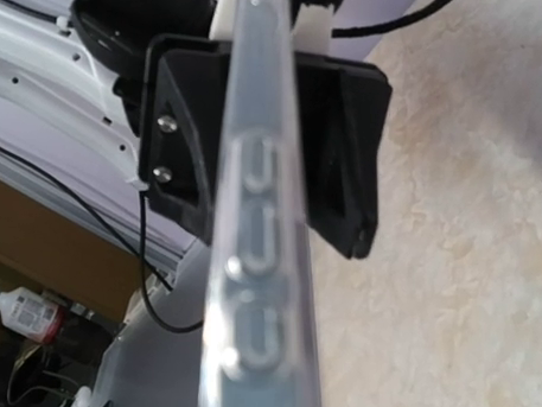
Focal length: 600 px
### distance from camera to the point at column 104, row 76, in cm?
About 37.0 centimetres.

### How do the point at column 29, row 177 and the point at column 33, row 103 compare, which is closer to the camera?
The point at column 33, row 103 is closest.

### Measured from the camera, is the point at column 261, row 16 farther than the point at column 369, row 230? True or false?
false

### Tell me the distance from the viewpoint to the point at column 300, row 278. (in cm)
Roughly 6.7 centimetres.

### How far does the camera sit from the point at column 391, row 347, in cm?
It's 37.5 centimetres away.

